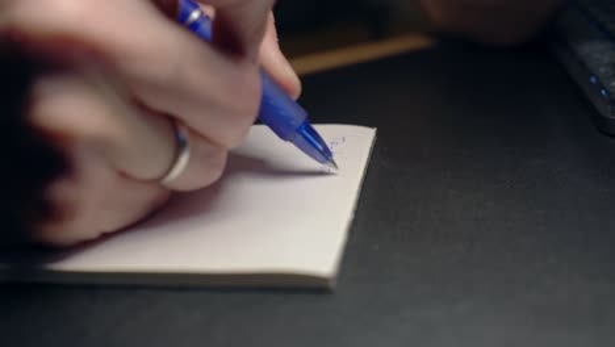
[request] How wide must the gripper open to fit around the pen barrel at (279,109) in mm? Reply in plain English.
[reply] Around 12 mm, I'd say.
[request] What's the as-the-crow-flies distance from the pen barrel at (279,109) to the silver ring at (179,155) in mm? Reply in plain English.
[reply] Estimated: 40 mm.
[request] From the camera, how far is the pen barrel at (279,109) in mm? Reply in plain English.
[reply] Somewhere near 294 mm.
